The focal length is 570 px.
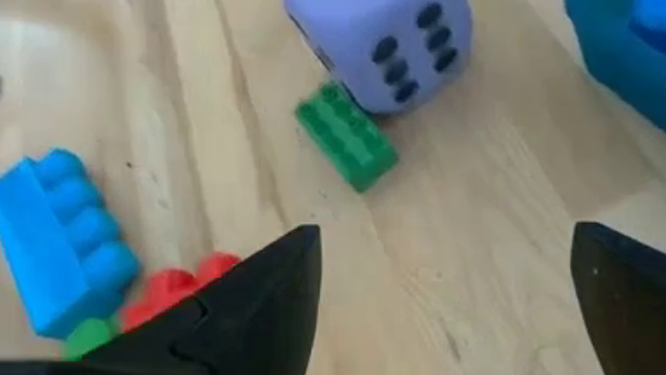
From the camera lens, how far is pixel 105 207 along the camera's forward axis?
1.242ft

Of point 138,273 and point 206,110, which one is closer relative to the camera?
point 138,273

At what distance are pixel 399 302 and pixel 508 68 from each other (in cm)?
14.7

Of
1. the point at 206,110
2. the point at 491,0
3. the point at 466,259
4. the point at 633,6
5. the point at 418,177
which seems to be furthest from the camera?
the point at 206,110

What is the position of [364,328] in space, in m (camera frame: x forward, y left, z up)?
(0.285, -0.017, -0.070)

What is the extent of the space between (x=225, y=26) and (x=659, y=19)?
0.979 ft

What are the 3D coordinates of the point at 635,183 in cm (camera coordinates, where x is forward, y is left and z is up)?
(25.9, -14.8, 0.2)

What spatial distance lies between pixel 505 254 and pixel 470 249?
0.018 meters

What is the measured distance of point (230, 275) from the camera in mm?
83

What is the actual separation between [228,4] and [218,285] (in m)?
0.388

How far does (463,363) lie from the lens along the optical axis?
0.259 meters

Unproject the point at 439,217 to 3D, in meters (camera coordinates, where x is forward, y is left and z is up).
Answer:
(0.293, -0.056, -0.016)

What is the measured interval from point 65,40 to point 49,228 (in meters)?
0.209

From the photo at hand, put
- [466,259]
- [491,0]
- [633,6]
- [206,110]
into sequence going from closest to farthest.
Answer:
[633,6] → [466,259] → [491,0] → [206,110]

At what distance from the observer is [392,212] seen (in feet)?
1.001

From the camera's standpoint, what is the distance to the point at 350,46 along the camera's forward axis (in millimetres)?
275

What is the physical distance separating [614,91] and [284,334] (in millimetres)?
260

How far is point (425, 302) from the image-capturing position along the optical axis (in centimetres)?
27.8

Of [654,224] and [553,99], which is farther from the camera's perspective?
[553,99]

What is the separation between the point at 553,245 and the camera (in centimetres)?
26.3

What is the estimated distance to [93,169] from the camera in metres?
0.409

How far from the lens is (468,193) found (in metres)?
0.292

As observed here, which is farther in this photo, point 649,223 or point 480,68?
point 480,68
